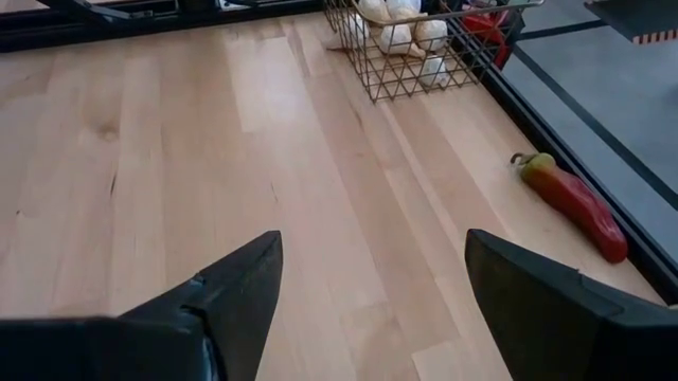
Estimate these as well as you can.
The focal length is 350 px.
Operator: How far is the red pepper beyond where the jaws currently end, along the gripper axis?
Robot: 0.235 meters
Operator: Which way is the red pepper from the fingertips, left or right, and how far?
Robot: right 0.215 meters
